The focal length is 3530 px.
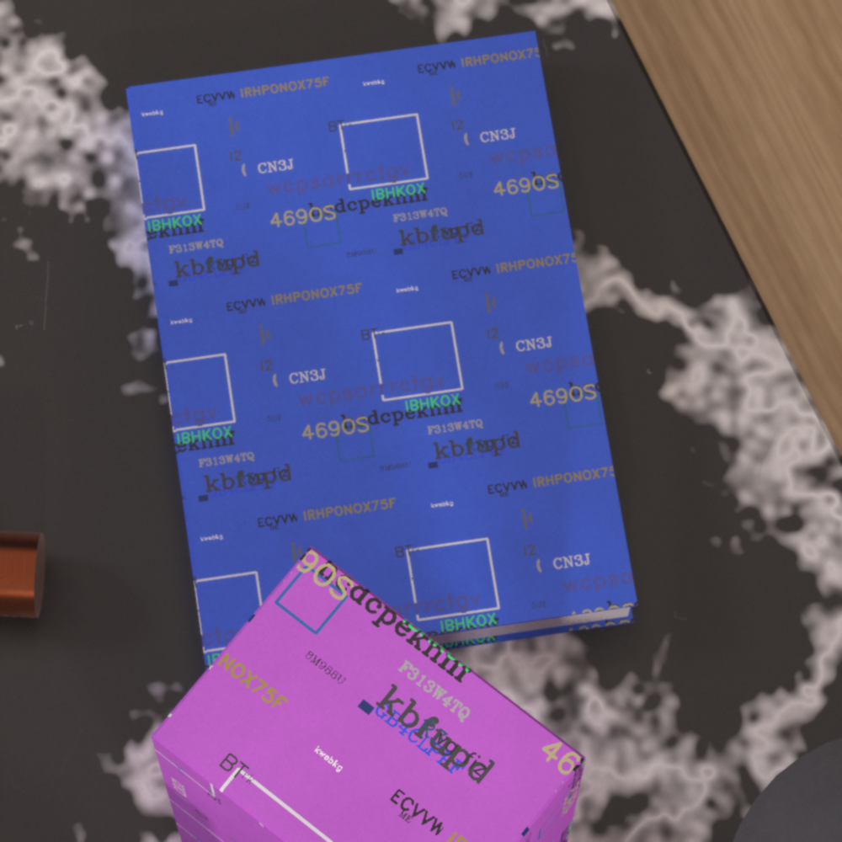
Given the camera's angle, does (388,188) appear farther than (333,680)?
Yes

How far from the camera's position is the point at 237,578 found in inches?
42.95

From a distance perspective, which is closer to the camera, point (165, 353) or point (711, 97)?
point (165, 353)

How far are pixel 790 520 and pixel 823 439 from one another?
3.0 cm

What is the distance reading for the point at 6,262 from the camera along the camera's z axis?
1.146 meters

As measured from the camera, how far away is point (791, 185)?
185.8 centimetres

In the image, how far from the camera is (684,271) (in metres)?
1.146

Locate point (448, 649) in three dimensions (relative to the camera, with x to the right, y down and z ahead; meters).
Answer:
(0.009, 0.072, 1.105)

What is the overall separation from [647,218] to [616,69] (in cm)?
5.4

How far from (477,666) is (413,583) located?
36 millimetres

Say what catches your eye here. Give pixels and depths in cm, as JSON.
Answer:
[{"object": "book", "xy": [381, 341], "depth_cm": 111.6}]

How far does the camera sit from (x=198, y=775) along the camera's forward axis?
0.914 metres

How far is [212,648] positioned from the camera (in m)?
1.084

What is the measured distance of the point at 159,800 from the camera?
1.089m

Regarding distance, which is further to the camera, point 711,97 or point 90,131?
point 711,97

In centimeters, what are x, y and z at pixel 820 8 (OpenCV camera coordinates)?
(21.4, -22.1, 189.0)

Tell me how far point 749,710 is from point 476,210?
0.182m

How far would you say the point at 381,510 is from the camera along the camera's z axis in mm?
1098
